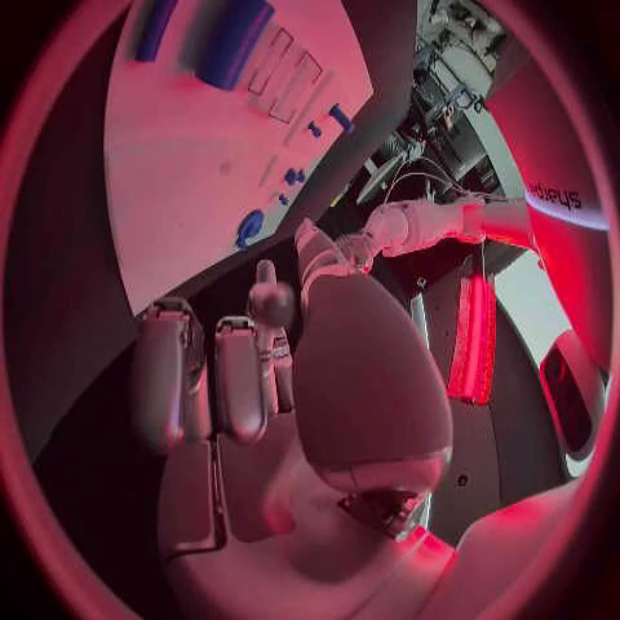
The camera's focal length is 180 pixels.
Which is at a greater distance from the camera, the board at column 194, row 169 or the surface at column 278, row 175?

The surface at column 278, row 175

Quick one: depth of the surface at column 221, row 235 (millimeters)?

277 mm

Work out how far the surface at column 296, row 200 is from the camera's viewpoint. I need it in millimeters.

436 mm

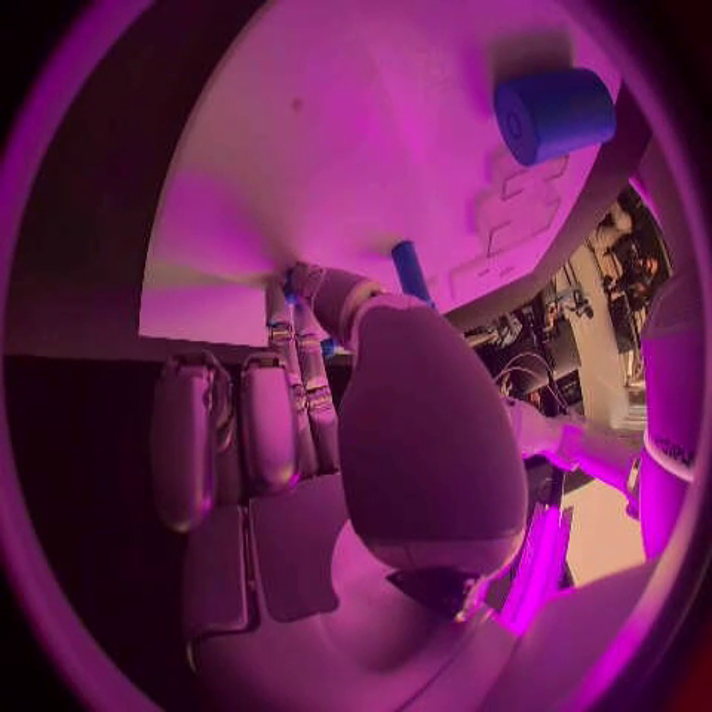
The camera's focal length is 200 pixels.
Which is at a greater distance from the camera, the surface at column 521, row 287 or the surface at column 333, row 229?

The surface at column 521, row 287

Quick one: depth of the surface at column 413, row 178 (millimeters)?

87 mm

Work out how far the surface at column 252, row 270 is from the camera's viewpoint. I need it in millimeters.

115 mm

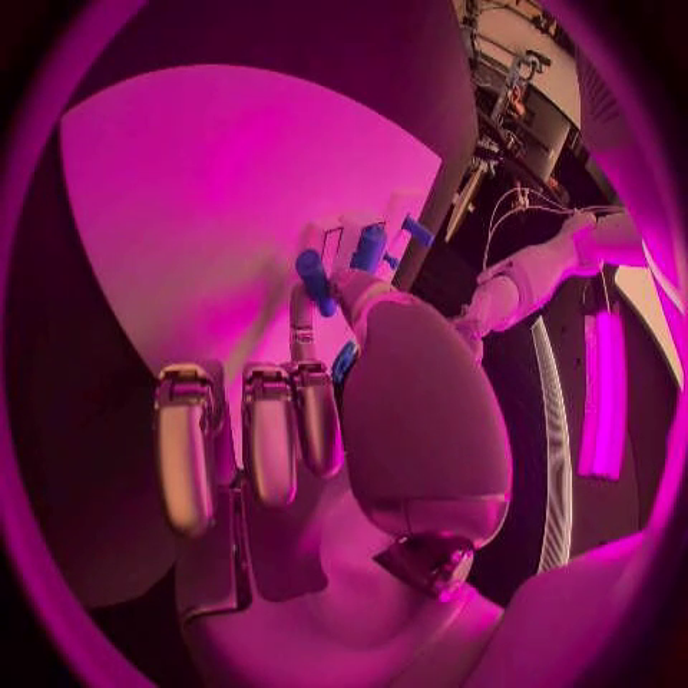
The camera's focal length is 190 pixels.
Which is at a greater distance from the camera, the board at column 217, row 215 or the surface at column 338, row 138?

The surface at column 338, row 138

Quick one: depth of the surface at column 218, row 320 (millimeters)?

96 mm

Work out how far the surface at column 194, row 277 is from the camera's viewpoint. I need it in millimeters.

71 mm

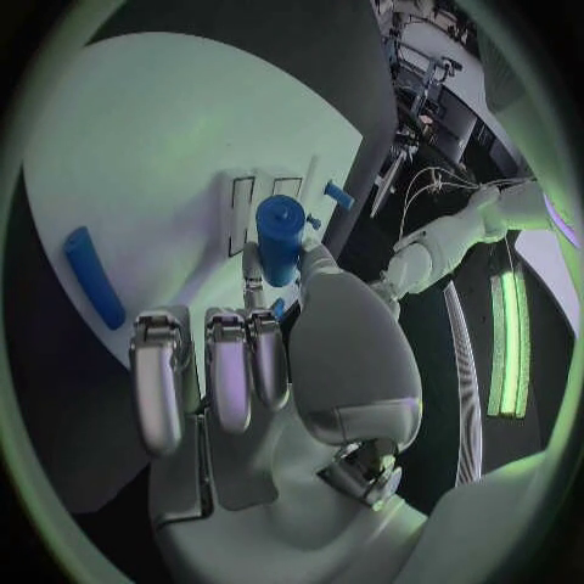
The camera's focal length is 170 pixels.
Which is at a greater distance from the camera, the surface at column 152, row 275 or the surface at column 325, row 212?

The surface at column 325, row 212

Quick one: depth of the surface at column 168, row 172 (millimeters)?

66 mm

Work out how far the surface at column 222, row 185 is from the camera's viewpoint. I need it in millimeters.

99 mm

